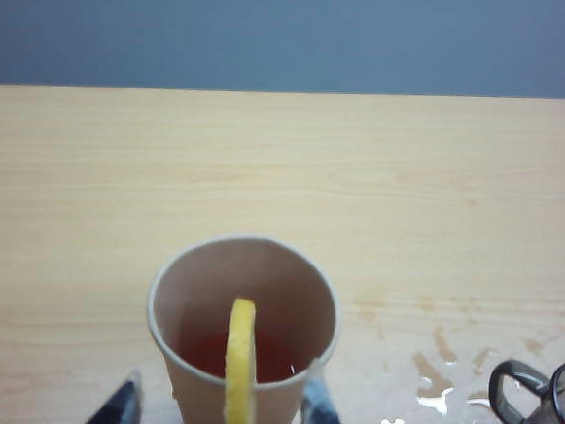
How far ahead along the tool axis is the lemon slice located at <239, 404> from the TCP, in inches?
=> Looks like 0.6 in.
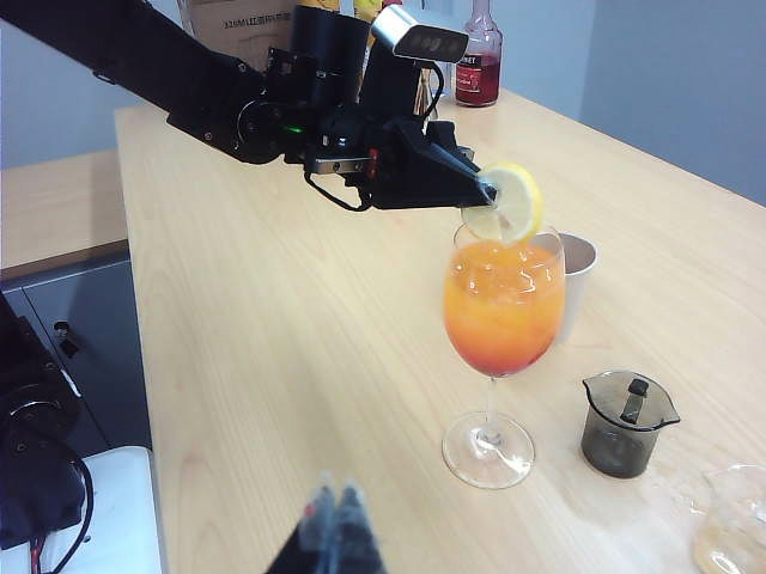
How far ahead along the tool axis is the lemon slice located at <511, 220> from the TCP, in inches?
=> Looks like 9.7 in.
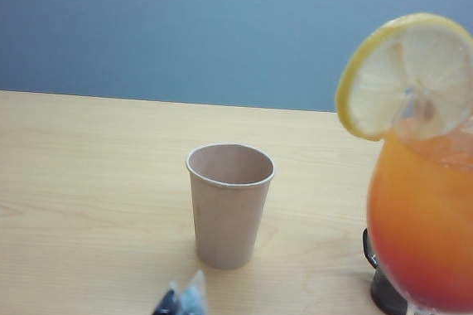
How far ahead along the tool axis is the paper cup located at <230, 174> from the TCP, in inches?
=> Looks like 9.2 in.
